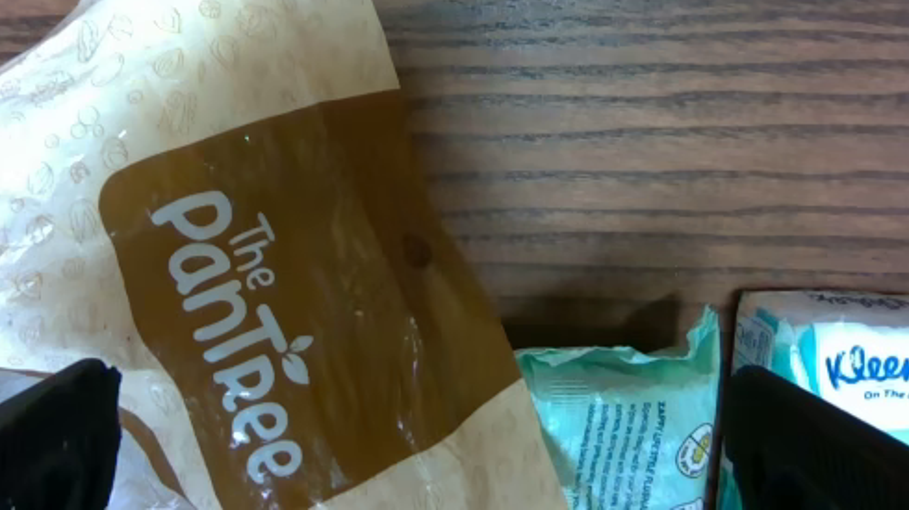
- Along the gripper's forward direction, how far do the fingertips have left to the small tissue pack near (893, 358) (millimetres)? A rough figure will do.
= 35
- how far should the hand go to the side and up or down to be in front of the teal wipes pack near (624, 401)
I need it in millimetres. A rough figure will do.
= 41 right; 28 down
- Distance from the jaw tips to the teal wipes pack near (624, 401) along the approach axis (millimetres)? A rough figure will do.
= 26
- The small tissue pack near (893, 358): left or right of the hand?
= right
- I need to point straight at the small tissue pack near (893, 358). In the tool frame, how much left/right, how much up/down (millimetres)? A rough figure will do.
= 104 right; 24 down
